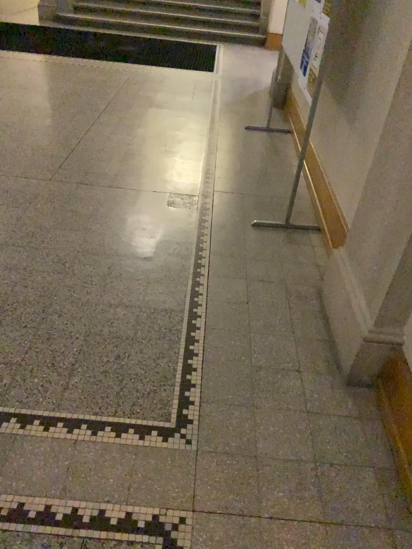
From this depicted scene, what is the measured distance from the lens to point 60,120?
4.09 m

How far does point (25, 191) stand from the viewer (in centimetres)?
293

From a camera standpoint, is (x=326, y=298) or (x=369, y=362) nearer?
(x=369, y=362)

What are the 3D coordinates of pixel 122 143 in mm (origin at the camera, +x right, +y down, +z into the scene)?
(-683, -1030, 3742)

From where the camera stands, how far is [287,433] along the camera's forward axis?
161cm

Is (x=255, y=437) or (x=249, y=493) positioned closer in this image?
(x=249, y=493)

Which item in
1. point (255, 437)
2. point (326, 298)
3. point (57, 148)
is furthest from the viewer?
point (57, 148)

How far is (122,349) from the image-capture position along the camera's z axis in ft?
6.14

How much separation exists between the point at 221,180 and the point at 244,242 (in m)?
0.84

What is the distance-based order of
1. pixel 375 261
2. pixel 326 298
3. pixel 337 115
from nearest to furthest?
pixel 375 261 < pixel 326 298 < pixel 337 115

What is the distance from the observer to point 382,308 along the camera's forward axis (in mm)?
1667

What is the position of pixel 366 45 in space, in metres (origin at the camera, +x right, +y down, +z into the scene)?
(0.88, -1.22, 2.47)

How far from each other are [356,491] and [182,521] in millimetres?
566

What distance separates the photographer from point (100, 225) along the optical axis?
8.73 feet

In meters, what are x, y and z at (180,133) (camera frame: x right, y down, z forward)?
(-0.22, -1.22, 4.08)

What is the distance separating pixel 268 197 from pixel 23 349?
1.96 m

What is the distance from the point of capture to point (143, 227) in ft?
8.81

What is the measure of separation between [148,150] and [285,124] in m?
1.56

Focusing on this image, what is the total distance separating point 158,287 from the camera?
223cm

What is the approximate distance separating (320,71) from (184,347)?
1.60 metres

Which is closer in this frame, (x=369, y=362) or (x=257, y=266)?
(x=369, y=362)

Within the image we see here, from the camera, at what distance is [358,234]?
6.23ft

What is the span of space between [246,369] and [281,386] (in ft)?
0.50
